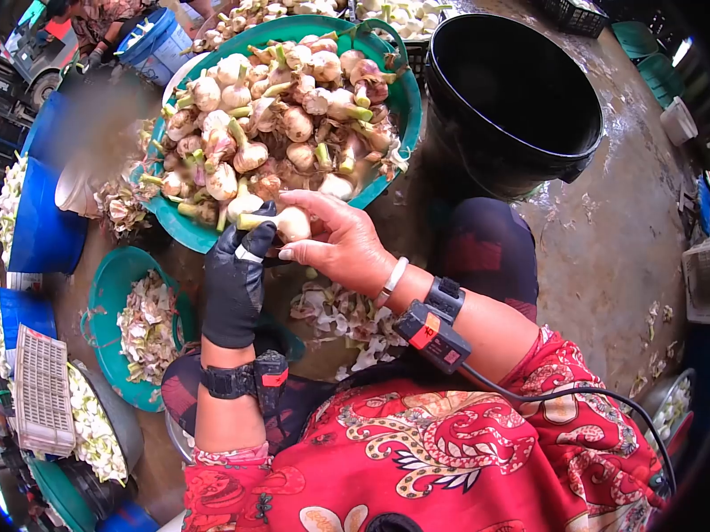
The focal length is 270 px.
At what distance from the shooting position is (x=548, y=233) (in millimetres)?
677

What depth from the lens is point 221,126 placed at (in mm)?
381

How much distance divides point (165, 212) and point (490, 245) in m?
0.526

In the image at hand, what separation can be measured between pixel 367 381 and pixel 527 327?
0.218 metres

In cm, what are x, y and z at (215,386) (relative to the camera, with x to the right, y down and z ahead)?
(-14.4, 12.9, 23.9)

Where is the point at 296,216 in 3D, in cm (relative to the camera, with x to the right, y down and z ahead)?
(-5.8, -5.0, 26.6)

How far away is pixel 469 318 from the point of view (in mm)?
238

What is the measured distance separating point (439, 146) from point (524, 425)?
501 millimetres

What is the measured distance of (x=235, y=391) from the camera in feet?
0.806

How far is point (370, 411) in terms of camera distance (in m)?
0.253

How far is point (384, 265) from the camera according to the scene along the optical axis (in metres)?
0.253

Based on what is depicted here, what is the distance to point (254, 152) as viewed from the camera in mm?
394

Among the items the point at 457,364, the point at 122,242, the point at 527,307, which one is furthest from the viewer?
the point at 122,242

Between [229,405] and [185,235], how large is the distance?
29.8 centimetres

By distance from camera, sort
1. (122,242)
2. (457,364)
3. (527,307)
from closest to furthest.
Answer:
(457,364) < (527,307) < (122,242)

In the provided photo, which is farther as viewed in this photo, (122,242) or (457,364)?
(122,242)

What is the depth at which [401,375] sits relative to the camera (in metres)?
0.333

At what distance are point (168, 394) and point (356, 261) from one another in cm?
35.5

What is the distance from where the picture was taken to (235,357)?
0.254 metres

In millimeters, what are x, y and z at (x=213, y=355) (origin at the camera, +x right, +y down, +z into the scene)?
(-145, 95, 245)

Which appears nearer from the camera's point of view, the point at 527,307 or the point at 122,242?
the point at 527,307

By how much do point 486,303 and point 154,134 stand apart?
0.700 m
